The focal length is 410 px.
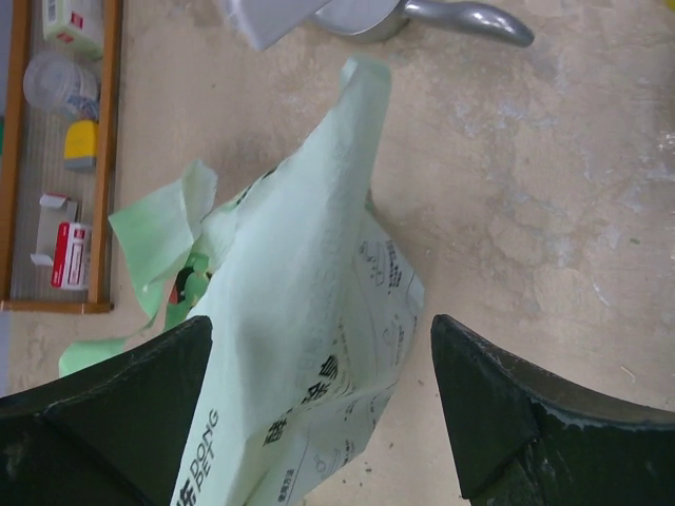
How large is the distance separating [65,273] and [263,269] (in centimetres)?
36.6

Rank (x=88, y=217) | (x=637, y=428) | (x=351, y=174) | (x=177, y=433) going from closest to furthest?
(x=637, y=428) < (x=177, y=433) < (x=351, y=174) < (x=88, y=217)

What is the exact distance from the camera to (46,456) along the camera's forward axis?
2.58 inches

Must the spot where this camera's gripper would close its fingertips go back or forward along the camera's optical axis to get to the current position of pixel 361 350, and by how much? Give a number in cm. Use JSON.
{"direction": "forward", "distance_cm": 4.9}

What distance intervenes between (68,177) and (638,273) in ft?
1.860

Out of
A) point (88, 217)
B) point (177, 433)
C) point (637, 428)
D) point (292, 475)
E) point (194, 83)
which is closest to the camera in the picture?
point (637, 428)

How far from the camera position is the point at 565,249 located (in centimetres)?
28.0

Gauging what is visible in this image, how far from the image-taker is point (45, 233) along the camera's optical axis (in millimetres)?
469

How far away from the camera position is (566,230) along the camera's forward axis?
280 millimetres

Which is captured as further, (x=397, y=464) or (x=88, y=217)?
(x=88, y=217)

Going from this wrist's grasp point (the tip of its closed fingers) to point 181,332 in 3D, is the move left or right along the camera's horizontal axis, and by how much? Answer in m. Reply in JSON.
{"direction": "left", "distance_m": 0.041}

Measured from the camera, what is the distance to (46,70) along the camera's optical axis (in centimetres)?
42.0

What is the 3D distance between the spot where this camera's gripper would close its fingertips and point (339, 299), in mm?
13

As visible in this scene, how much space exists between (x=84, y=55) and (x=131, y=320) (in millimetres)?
296

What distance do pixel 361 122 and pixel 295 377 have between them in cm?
9.8

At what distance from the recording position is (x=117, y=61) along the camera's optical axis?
447 millimetres

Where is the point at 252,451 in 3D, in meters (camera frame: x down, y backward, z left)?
(0.081, -0.168, 0.037)

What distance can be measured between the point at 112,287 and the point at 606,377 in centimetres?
46.4

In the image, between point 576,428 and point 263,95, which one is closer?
point 576,428

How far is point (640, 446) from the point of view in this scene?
1.91 inches

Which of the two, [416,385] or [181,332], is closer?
[181,332]

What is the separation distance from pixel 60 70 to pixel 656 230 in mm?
547

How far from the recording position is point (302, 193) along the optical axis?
0.488ft

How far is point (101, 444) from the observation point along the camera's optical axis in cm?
8.0

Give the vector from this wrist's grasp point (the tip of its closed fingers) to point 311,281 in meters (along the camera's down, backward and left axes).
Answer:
(-0.016, -0.002, 0.003)

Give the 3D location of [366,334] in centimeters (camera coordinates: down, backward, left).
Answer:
(3.9, -20.6, -1.2)

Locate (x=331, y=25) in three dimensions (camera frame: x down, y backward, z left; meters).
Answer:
(-0.189, -0.334, 0.009)
